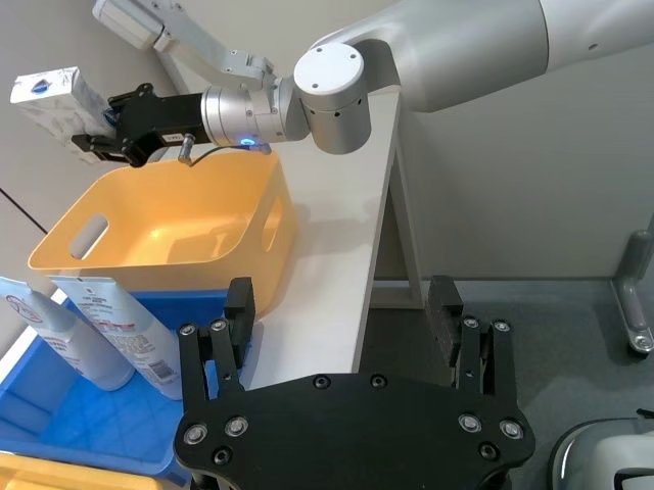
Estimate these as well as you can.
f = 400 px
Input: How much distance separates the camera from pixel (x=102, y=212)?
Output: approximately 0.534 metres
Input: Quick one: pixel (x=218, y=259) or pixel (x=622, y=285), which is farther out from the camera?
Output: pixel (x=622, y=285)
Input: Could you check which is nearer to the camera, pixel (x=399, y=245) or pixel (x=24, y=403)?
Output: pixel (x=24, y=403)
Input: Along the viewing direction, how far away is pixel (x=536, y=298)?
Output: approximately 1.277 metres
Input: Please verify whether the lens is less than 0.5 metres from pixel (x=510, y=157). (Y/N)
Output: N
